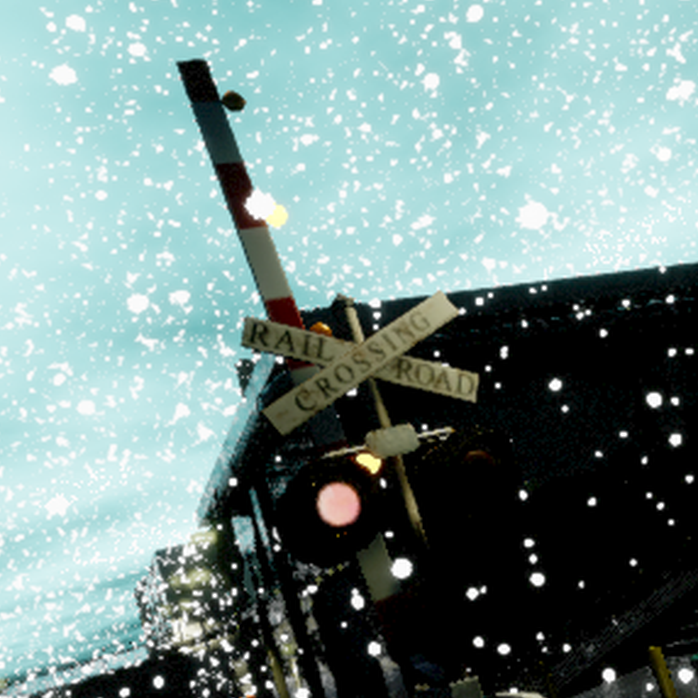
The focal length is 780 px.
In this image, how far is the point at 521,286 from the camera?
2261cm

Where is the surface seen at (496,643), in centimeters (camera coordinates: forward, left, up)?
(1891, -382, -763)

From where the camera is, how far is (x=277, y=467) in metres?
27.3

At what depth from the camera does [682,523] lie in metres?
21.9

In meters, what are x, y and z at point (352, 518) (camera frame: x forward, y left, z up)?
(5.65, -0.05, -1.28)

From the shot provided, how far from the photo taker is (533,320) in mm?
21786

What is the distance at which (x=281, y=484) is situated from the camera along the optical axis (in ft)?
88.7

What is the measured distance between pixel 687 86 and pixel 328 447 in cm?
425

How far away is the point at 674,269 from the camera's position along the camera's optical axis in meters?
24.6

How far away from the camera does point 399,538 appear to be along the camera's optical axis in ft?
61.4

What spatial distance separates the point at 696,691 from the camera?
1169 centimetres

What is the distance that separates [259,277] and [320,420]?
4.25 ft

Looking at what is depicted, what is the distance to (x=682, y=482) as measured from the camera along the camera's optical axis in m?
21.9

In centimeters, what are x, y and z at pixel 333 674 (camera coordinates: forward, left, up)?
(2468, 45, -1082)
